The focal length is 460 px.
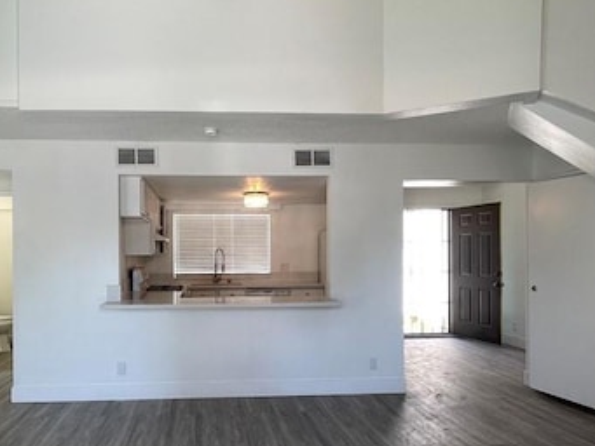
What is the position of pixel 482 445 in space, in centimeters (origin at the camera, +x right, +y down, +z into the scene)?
(131, 163, 348)

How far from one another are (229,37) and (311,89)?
720 millimetres

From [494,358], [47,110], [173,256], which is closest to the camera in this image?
[47,110]

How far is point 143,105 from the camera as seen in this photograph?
332 centimetres

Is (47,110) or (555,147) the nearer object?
(47,110)

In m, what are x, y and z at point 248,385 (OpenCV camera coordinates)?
(-0.50, 1.61, 4.37)

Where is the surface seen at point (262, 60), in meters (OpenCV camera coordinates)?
(-0.29, -1.21, 3.47)

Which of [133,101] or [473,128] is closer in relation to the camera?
[133,101]

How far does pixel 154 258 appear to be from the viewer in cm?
723

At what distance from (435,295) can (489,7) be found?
19.0 feet

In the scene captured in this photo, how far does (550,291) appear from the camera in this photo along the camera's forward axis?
4780 millimetres

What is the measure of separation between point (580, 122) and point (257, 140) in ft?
8.16

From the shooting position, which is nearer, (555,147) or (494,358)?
(555,147)

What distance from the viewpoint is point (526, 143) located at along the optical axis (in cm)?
504

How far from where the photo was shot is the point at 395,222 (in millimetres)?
4790

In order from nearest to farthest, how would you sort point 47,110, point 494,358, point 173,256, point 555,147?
point 47,110 < point 555,147 < point 494,358 < point 173,256

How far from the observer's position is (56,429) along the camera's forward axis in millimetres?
3348

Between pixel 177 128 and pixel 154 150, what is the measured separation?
0.57 metres

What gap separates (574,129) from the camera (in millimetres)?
3461

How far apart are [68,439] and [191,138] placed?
2790mm

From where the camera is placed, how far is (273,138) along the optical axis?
173 inches

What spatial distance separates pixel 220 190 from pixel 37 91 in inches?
130

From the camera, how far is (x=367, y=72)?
364 cm
